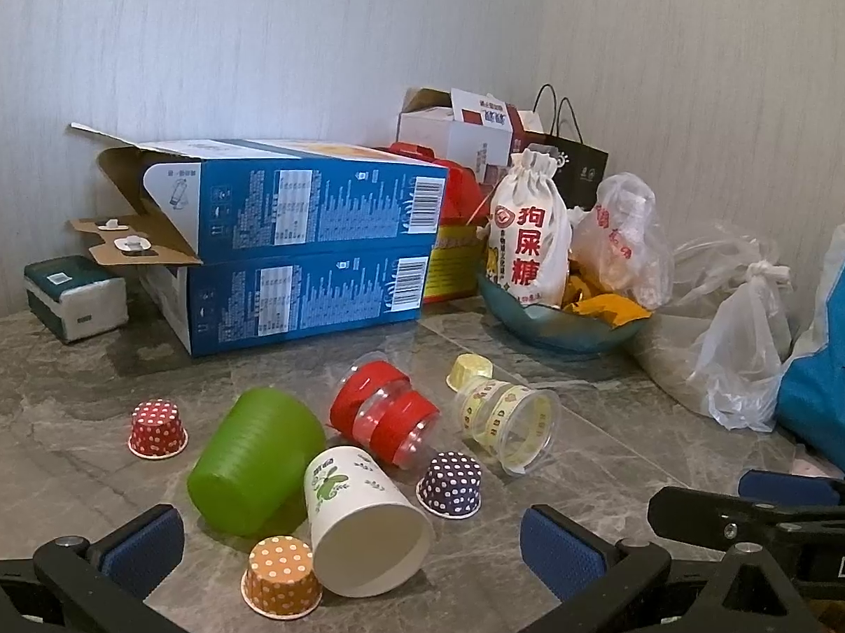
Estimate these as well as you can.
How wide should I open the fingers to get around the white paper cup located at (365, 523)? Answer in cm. 6.5 cm
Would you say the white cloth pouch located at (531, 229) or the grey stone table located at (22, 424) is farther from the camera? the white cloth pouch
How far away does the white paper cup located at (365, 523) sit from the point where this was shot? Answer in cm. 27.9 cm
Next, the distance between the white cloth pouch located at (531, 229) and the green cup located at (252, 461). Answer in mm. 444 mm
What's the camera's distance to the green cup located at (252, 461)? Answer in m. 0.321 m
